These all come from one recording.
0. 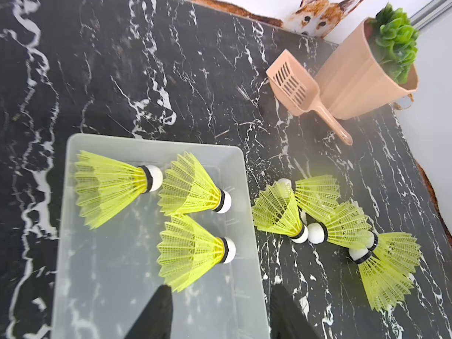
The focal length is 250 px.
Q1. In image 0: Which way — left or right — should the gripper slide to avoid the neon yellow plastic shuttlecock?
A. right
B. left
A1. A. right

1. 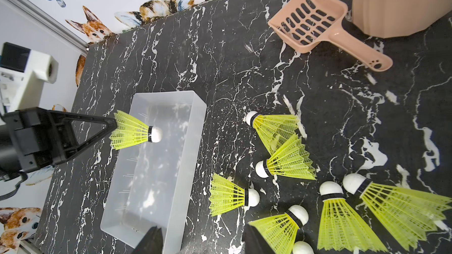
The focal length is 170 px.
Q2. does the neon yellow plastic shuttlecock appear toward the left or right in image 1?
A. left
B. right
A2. B. right

